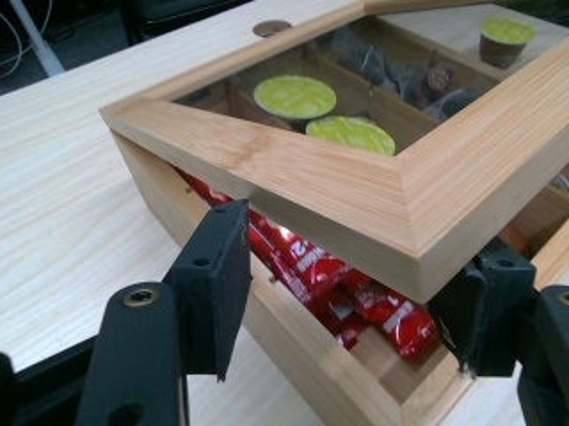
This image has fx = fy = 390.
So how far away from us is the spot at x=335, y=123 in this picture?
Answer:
23.6 centimeters
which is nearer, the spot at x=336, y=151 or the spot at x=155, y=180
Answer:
the spot at x=336, y=151
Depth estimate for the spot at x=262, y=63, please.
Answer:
27.1 centimeters
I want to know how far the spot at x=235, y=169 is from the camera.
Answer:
11.9 centimeters
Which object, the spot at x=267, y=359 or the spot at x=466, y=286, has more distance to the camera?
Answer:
the spot at x=267, y=359
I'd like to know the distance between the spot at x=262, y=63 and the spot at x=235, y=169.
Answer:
17.8 centimeters
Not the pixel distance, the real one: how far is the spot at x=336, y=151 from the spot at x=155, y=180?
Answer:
12.8 centimeters
